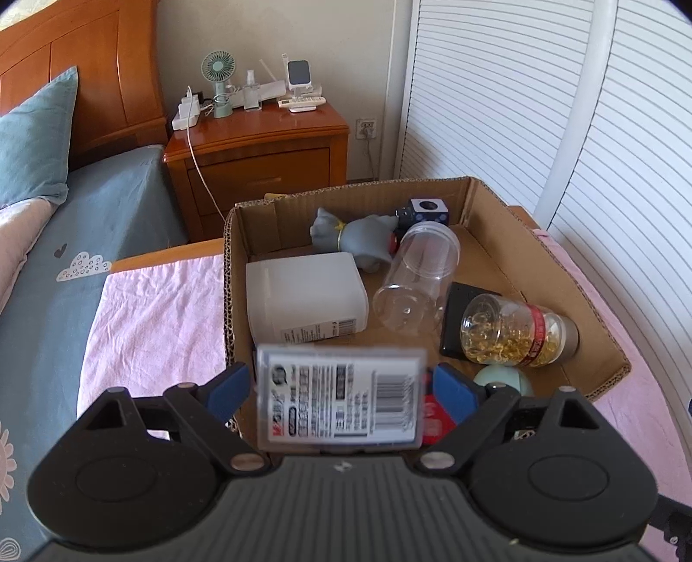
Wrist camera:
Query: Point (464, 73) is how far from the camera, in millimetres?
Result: 732
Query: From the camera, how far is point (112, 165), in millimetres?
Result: 678
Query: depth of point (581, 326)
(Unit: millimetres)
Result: 200
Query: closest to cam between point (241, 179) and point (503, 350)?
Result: point (503, 350)
